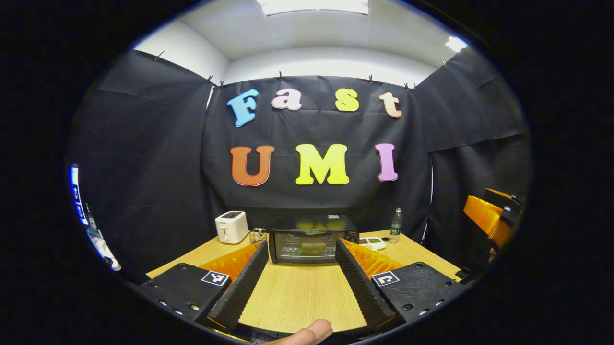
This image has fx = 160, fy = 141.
In this picture, how far from the camera is pixel column 257, row 66?
a. 1109 mm b. 587 mm
a.
What's the distance between pixel column 238, row 149 and pixel column 253, row 194?
a. 263 mm b. 373 mm c. 185 mm
b.
Estimate the true distance between pixel column 319, row 227 and pixel column 235, row 139.
a. 586 mm b. 380 mm c. 906 mm
c.
Range to pixel column 238, row 149?
a. 1005 mm b. 3178 mm c. 1787 mm d. 565 mm
a.
When you look at this picture and think about how far things are from the camera, which would you say is nearer, pixel column 319, row 227 or pixel column 235, row 139?
a. pixel column 235, row 139 b. pixel column 319, row 227
b.
Can you tell how far pixel column 253, row 194 is from the camera?
a. 496 mm b. 980 mm
b.
Estimate how far pixel column 216, row 204 lies from pixel column 338, row 116 in the physical scene.
a. 640 mm b. 2119 mm c. 1165 mm d. 3857 mm
c.
